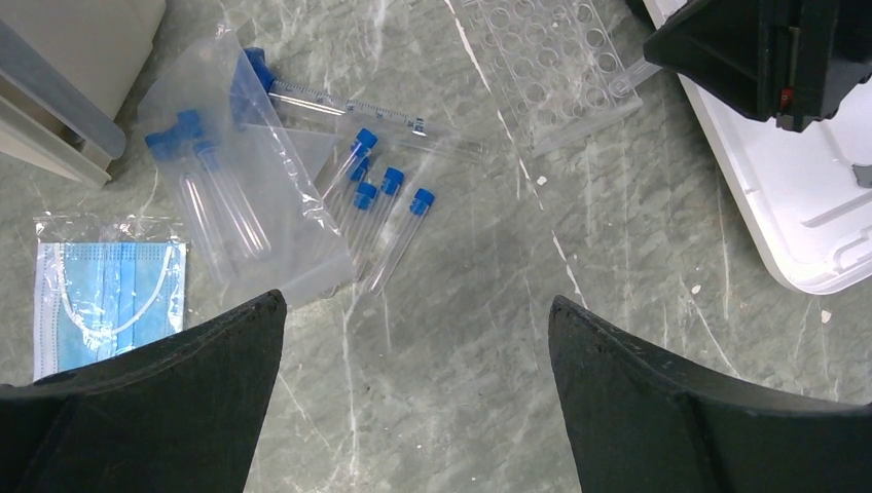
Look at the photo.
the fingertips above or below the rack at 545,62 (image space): Below.
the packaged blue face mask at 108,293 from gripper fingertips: 259 mm.
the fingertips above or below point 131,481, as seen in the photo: Above.
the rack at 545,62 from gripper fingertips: 260 mm.
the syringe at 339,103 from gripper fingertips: 219 mm.
